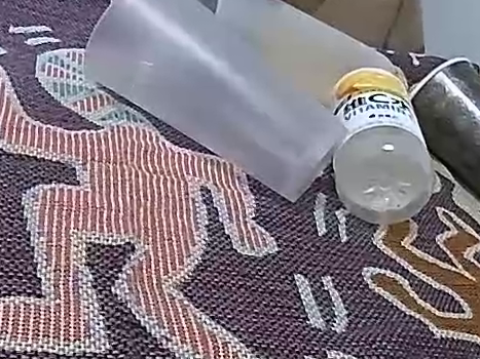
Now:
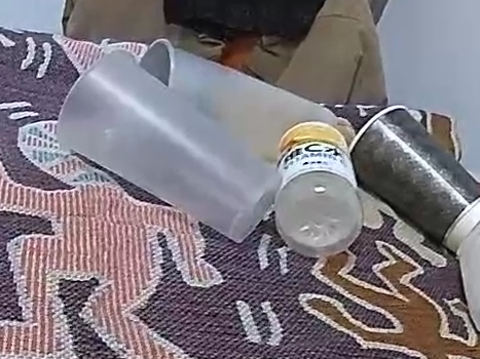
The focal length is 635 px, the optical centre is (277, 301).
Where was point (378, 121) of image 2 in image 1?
[441, 73]
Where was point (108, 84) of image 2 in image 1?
[146, 8]
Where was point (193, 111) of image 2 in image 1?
[240, 44]
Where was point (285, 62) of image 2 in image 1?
[319, 0]
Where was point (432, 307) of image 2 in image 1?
out of view
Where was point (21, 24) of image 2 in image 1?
out of view
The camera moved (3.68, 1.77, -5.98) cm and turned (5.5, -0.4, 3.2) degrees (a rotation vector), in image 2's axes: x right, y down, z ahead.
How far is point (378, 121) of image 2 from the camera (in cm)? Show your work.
In image 1: (441, 73)
Lens distortion: too large to triangulate
Estimated depth ≈ 56.4 cm
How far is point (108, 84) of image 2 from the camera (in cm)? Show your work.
In image 1: (146, 8)
Lens distortion: too large to triangulate
Estimated depth ≈ 41.4 cm
